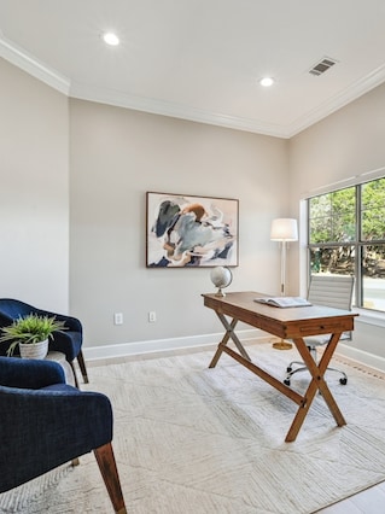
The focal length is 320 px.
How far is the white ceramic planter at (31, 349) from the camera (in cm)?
208.6
